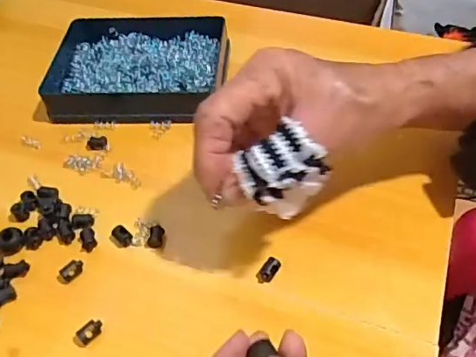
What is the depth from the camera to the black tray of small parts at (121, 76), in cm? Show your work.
Edges: (44, 76), (225, 75)
Real size parallel to the image plane ≈ 16.0 cm
Size in pixels = √((225 - 44)² + (76 - 75)²) = 181 px
Focal length ≈ 490 px
Depth = focal length · real size / size in pixels = 490 · 16.0 / 181 = 43.3 cm
